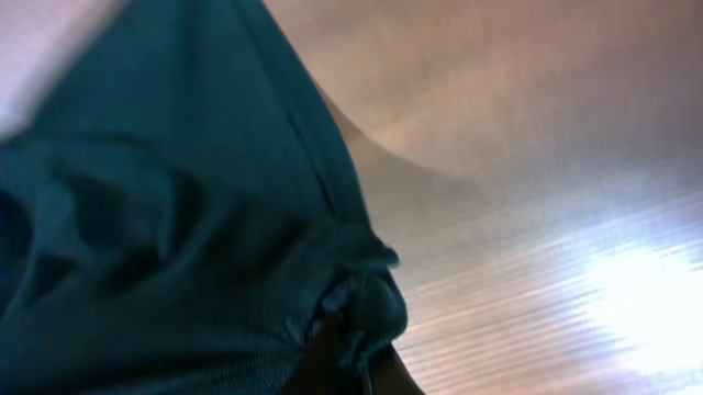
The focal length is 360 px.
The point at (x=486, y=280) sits 289 mm from the camera.
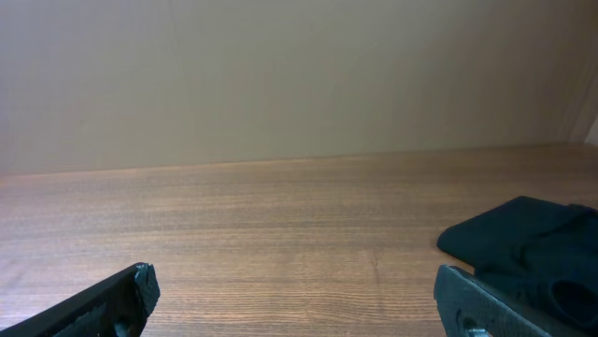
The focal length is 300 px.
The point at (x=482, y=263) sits 328 mm from the camera.
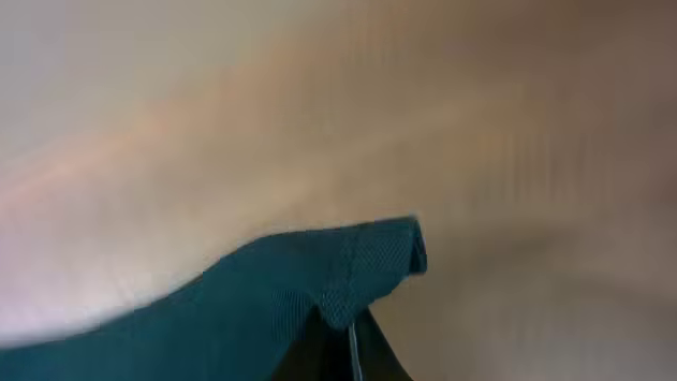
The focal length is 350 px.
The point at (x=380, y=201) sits 201 mm from the camera.
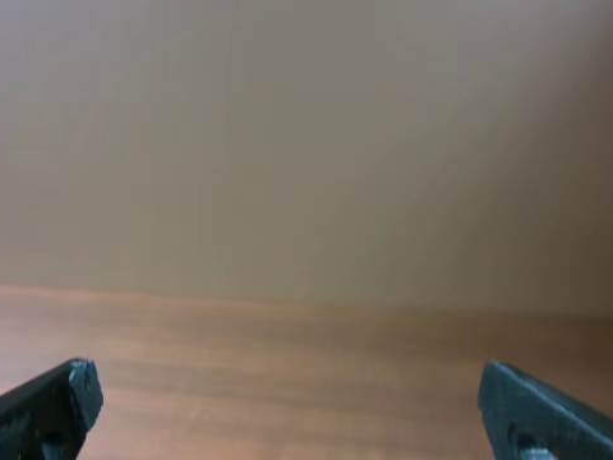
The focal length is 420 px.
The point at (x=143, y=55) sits 550 mm from the camera.
